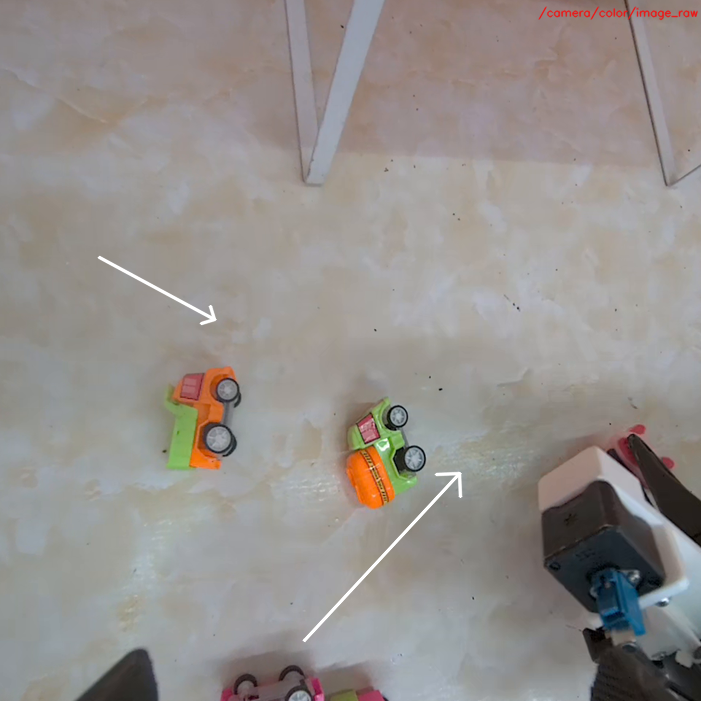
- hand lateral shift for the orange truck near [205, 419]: Left 0.08 m
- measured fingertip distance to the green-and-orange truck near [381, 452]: 0.16 m
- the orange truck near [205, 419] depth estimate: 0.23 m
